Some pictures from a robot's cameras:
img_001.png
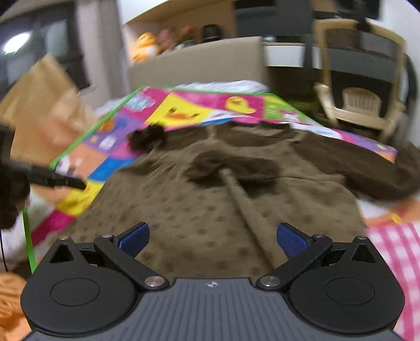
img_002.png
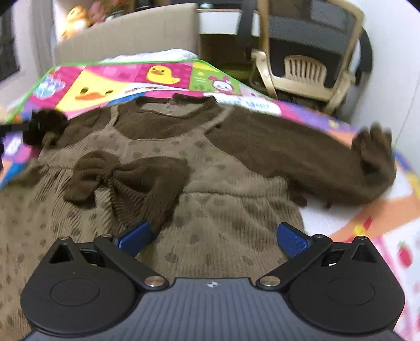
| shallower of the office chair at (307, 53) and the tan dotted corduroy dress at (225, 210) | The tan dotted corduroy dress. |
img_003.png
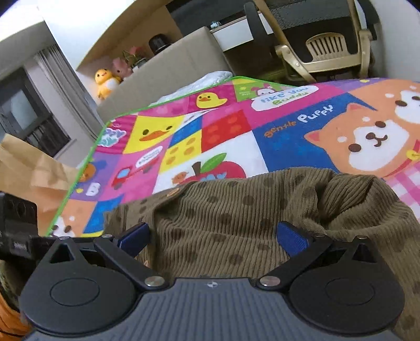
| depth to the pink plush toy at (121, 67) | 1682 mm. |
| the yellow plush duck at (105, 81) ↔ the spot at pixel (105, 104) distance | 294 mm. |
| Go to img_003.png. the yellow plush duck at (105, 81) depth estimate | 1641 mm. |
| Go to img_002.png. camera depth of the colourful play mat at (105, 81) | 499 mm. |
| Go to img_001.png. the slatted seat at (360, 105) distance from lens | 701 mm. |
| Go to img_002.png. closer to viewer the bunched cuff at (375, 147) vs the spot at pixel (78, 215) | The spot at pixel (78, 215). |
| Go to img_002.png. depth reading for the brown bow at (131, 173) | 158 mm. |
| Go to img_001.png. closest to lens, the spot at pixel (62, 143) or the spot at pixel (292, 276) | The spot at pixel (292, 276). |
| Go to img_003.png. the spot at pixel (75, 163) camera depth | 2153 mm. |
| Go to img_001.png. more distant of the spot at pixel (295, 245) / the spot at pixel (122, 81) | The spot at pixel (122, 81). |
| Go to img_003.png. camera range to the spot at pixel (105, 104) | 1628 mm. |
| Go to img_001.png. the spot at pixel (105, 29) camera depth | 1532 mm. |
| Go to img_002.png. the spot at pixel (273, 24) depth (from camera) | 604 mm. |
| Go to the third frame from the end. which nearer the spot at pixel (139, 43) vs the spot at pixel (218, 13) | The spot at pixel (218, 13). |
